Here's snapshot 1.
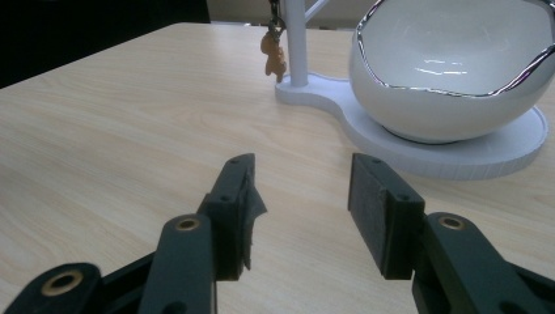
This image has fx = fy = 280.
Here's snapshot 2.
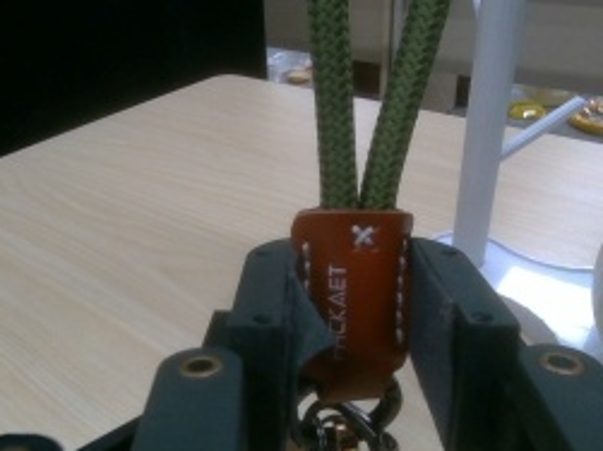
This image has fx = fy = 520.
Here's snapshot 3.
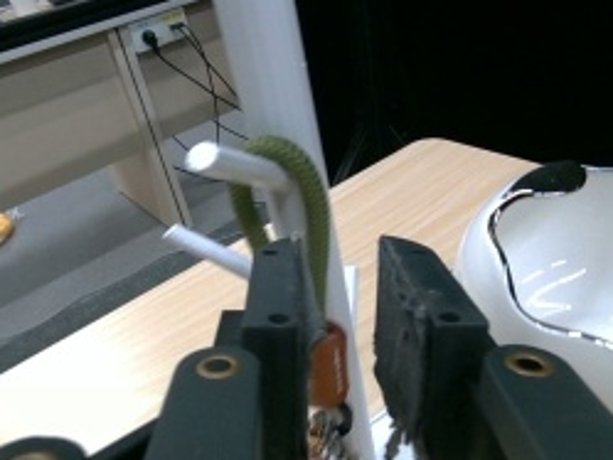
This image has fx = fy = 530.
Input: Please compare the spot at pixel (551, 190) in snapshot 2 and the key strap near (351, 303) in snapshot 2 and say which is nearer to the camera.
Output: key strap near (351, 303) in snapshot 2
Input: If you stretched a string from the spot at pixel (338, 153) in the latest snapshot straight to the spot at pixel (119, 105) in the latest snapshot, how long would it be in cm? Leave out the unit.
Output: 69.2
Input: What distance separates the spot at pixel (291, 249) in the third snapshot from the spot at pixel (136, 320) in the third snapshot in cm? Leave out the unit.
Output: 35.5
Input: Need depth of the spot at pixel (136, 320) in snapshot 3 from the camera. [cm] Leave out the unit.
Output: 42.6
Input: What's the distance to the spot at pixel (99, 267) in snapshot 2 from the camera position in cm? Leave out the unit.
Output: 34.1
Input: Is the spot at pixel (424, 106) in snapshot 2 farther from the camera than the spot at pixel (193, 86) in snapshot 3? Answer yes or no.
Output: yes
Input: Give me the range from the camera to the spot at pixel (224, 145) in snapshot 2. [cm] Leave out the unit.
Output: 49.7
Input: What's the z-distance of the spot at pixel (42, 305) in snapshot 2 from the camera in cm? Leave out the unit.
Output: 31.0
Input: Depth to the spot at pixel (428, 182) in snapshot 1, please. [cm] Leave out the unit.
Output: 20.9
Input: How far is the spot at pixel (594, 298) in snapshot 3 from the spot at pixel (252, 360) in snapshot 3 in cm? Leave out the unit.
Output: 28.6
